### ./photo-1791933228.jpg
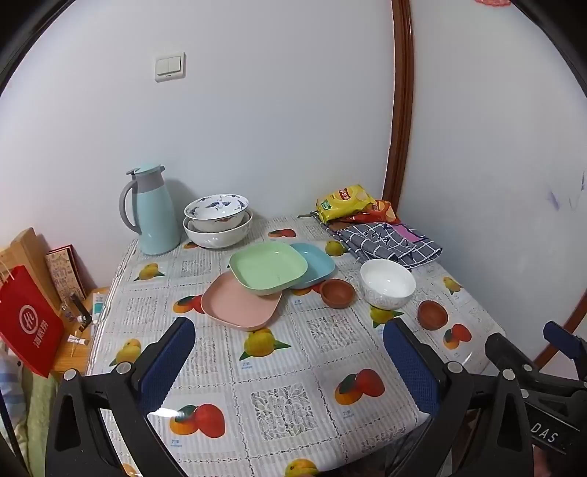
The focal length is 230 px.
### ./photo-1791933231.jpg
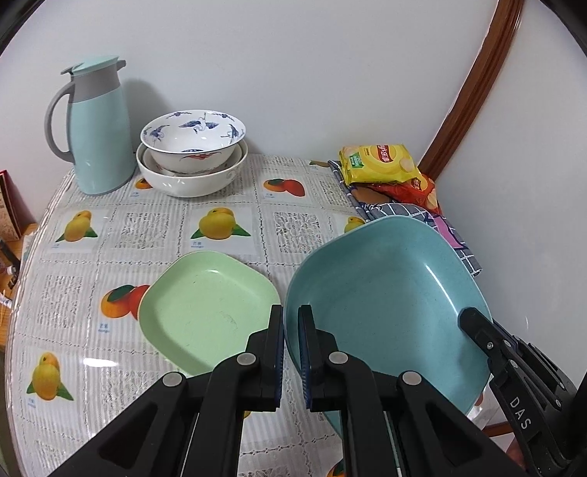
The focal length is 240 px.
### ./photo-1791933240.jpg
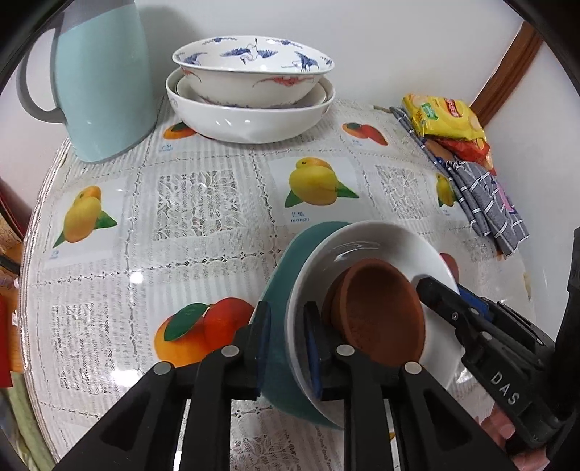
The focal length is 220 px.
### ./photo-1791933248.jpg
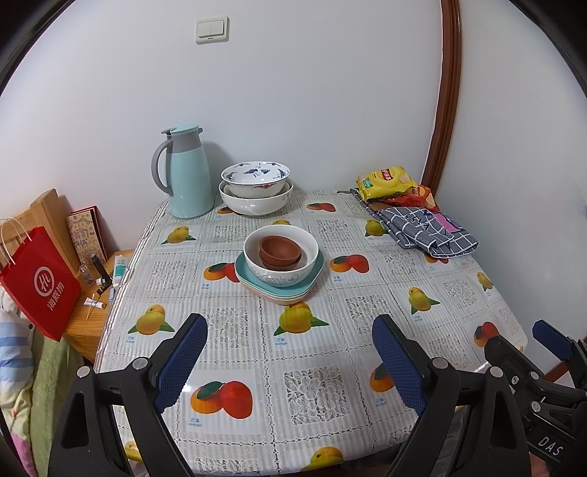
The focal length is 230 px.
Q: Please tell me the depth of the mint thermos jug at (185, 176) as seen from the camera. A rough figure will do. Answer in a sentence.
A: The mint thermos jug at (185, 176) sits about 483 millimeters away.
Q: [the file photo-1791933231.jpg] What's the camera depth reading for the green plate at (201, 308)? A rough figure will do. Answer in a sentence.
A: The depth is 255 millimeters.
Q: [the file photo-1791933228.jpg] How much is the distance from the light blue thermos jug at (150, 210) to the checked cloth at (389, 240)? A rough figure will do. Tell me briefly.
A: Straight line: 647 millimeters.
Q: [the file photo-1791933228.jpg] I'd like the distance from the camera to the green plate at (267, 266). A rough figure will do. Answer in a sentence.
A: I'd say 470 millimeters.
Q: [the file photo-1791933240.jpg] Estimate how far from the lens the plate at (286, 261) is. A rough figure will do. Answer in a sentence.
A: That's 125 millimeters.
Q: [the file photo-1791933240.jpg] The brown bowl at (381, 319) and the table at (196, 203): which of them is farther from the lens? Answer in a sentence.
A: The table is the farther one.
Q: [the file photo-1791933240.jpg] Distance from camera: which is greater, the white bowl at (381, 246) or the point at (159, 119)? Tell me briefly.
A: The point at (159, 119), by depth.
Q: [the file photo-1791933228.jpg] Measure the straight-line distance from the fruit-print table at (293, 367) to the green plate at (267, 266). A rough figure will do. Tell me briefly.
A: Roughly 217 millimeters in a straight line.
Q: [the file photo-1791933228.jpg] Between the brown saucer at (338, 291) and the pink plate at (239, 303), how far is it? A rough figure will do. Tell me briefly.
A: Straight line: 198 millimeters.
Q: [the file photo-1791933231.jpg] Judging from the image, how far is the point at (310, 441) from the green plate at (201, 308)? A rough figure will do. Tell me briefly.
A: ~200 millimeters
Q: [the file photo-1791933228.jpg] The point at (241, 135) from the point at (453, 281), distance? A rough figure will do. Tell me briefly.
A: Around 731 millimeters.
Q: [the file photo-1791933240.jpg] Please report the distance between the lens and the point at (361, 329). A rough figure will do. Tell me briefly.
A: Somewhere near 117 millimeters.
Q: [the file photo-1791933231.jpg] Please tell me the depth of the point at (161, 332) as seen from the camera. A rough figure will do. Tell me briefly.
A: About 220 millimeters.
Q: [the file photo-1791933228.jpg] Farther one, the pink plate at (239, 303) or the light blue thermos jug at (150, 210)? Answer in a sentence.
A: I think the light blue thermos jug.
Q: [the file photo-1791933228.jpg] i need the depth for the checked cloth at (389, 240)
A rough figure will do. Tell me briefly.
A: Roughly 596 millimeters from the viewpoint.
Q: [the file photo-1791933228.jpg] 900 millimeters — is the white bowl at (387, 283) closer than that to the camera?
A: Yes.
